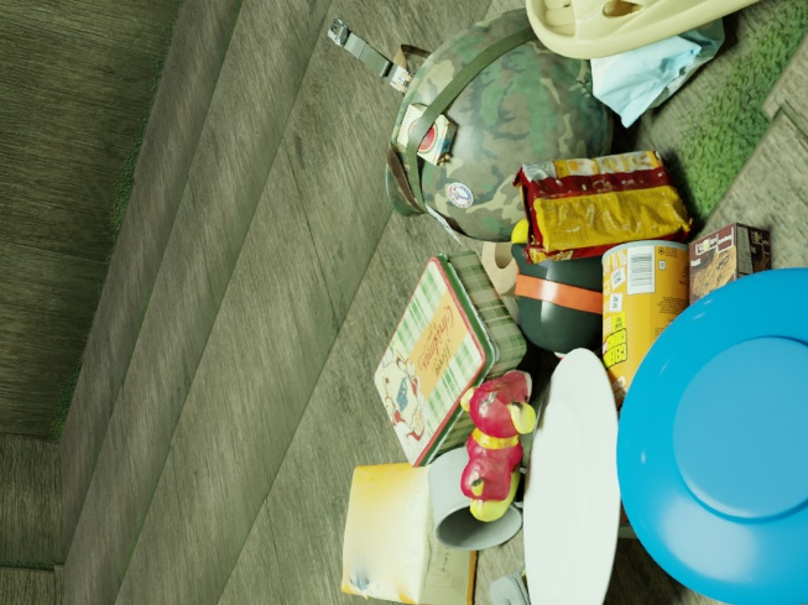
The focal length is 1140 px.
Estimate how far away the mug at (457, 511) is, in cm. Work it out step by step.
Edge pixels: (464, 445), (464, 550)
True span across the view ≈ 9.9 cm
Span in pixels = 550 − 445 = 105 px
Depth = focal length × true span ÷ span in pixels = 1140 × 9.9 ÷ 105 = 107.5 cm
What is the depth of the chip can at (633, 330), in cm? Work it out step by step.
Edge pixels: (618, 245), (618, 403)
True span across the view ≈ 12.0 cm
Span in pixels = 403 − 245 = 158 px
Depth = focal length × true span ÷ span in pixels = 1140 × 12.0 ÷ 158 = 86.6 cm
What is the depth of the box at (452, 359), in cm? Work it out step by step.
Edge pixels: (472, 253), (414, 465)
True span across the view ≈ 20.1 cm
Span in pixels = √((472 − 414)² + (465 − 253)²) = 220 px
Depth = focal length × true span ÷ span in pixels = 1140 × 20.1 ÷ 220 = 104.2 cm
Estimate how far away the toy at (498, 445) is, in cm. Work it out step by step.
Edge pixels: (499, 376), (498, 520)
True span across the view ≈ 12.3 cm
Span in pixels = √((499 − 498)² + (520 − 376)²) = 144 px
Depth = focal length × true span ÷ span in pixels = 1140 × 12.3 ÷ 144 = 97.4 cm
